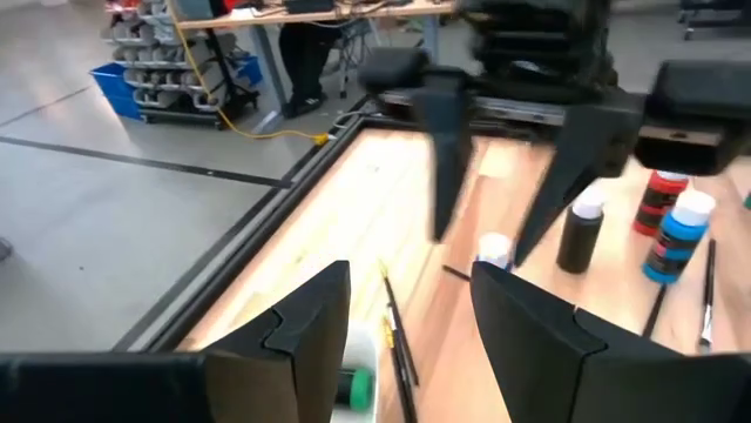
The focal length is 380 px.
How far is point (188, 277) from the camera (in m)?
1.71
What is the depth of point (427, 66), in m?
0.21
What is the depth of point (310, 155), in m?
2.41
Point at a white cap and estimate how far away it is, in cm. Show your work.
Position in the image: (695, 203)
Endpoints: (685, 224), (701, 192)
Span in pixels = sqrt((701 - 685)^2 + (224 - 192)^2) = 36 px
Physical span ≈ 3.2 cm
Depth = focal length * physical span / span in pixels = 380 * 3.2 / 36 = 33.8 cm
